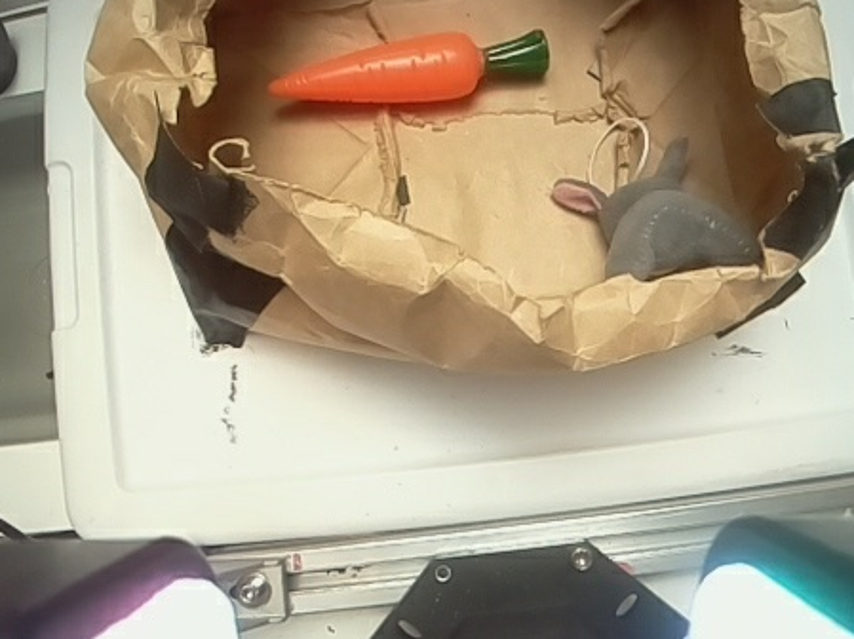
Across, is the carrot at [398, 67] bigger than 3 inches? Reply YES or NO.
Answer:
NO.
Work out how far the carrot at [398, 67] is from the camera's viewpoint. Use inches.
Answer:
Depth: 11.2 inches.
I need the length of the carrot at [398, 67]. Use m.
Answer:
around 0.128 meters
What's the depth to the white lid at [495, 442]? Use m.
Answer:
The white lid at [495, 442] sits about 0.296 meters away.
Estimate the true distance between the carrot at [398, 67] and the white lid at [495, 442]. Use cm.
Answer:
I get 17.9 centimeters.
